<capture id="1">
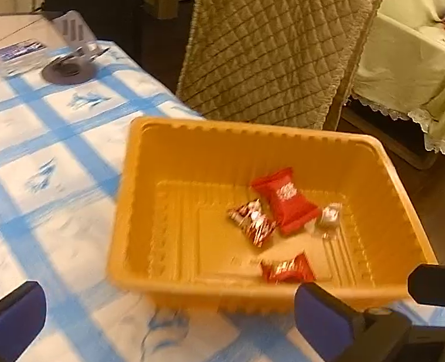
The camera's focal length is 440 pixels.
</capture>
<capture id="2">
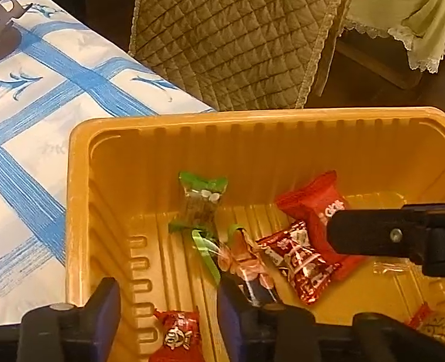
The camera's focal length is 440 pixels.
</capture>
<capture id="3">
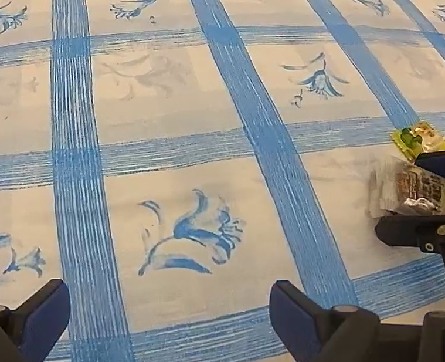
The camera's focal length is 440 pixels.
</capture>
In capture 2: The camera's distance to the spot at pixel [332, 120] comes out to 0.283 metres.
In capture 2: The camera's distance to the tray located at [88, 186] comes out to 0.223 metres.
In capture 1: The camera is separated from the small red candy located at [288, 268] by 0.376 metres.
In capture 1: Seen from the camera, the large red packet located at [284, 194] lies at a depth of 0.436 metres.
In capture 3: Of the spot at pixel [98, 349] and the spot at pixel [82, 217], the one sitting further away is the spot at pixel [82, 217].
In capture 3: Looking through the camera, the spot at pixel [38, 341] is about 0.102 metres away.
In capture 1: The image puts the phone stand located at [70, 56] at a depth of 0.605 metres.
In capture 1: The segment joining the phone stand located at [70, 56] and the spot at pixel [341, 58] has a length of 0.501 metres.
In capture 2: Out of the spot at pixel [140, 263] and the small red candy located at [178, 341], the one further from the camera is the spot at pixel [140, 263].
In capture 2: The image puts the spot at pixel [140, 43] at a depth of 0.893 metres.
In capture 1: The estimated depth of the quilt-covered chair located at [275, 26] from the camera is 0.875 metres.
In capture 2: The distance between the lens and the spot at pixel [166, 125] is 0.259 metres.
